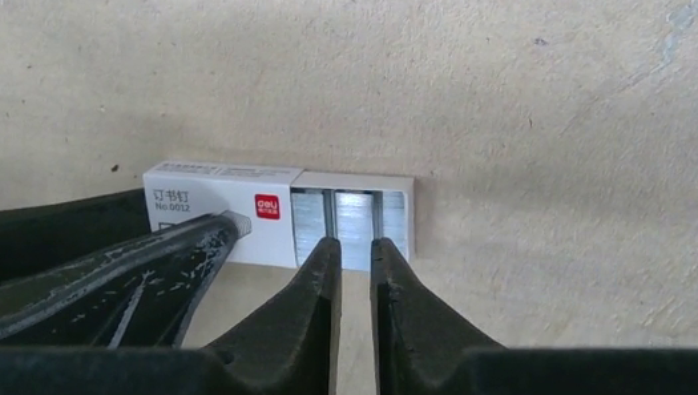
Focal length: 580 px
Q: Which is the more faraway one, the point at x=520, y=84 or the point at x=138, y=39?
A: point at x=138, y=39
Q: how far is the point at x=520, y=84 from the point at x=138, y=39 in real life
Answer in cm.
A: 12.6
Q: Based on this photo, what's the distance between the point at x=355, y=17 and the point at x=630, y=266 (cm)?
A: 11.4
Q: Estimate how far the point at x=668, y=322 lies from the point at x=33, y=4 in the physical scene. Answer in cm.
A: 23.8
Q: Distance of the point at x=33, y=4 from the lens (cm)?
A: 20.1
